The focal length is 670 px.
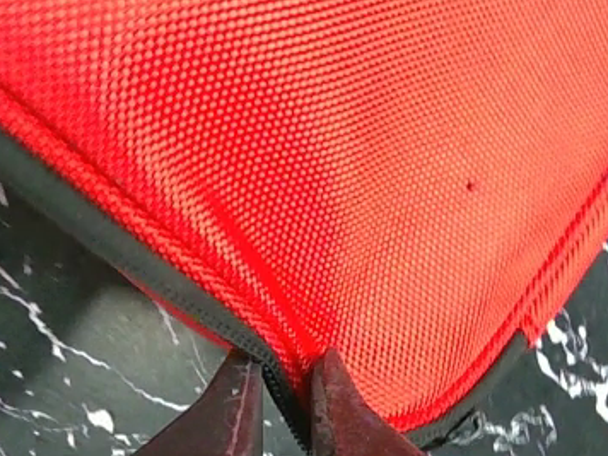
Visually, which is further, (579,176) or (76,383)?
(76,383)

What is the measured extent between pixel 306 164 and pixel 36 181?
0.165 ft

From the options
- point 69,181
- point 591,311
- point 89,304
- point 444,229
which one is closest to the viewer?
point 69,181

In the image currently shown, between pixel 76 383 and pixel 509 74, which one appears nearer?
pixel 509 74

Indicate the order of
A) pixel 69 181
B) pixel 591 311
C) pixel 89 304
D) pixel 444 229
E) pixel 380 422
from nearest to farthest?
pixel 380 422 < pixel 69 181 < pixel 444 229 < pixel 89 304 < pixel 591 311

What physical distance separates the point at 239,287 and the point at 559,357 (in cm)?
22.8

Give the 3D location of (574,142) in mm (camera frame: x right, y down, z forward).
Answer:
(65, -20, 164)

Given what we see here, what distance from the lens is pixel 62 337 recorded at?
0.204 m

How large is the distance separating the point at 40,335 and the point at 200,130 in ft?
0.355

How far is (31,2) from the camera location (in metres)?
0.116

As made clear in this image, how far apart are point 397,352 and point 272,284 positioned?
36 mm

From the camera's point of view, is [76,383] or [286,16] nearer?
[286,16]

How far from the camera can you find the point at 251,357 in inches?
5.15

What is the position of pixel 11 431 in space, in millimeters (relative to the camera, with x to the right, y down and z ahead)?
(-90, 62, 199)

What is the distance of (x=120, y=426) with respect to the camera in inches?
8.45

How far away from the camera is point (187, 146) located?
126 mm

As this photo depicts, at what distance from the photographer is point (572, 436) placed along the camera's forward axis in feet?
1.052

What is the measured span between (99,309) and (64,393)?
28 mm

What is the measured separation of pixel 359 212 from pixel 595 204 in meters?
0.070

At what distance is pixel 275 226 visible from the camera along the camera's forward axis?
5.26 inches

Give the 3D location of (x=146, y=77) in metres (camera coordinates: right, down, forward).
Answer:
(-0.028, -0.027, 0.122)

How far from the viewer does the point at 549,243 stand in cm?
16.7

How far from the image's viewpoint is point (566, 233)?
16.9 cm
